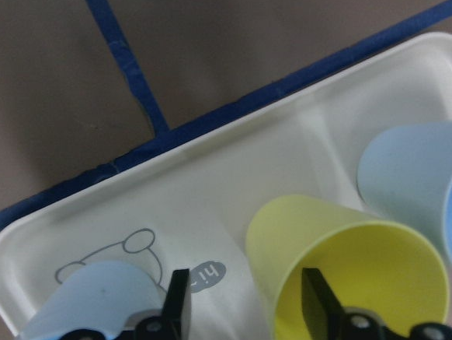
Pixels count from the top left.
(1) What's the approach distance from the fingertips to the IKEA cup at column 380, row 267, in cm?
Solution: Roughly 1.5 centimeters.
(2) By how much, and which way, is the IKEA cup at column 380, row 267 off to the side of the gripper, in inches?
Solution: Just about 2.6 inches right.
